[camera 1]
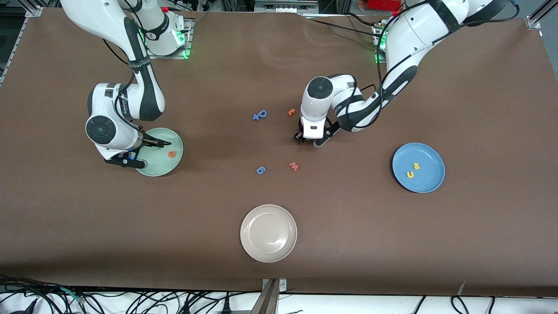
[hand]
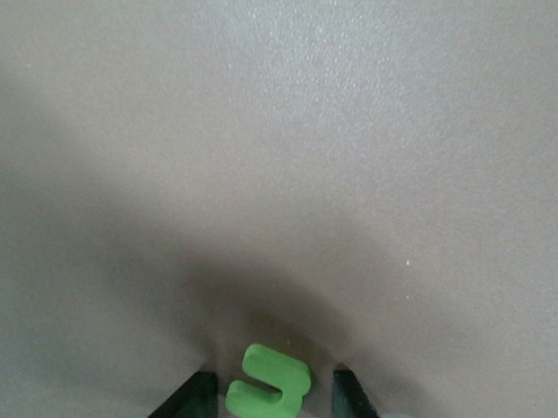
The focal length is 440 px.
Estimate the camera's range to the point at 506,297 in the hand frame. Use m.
About 0.146 m.
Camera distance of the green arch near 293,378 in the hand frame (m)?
Estimated at 0.143 m.
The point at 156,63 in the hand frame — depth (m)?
Approximately 0.141 m.
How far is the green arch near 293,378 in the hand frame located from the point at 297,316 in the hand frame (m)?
They're about 0.020 m apart.
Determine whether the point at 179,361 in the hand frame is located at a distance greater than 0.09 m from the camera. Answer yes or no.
yes
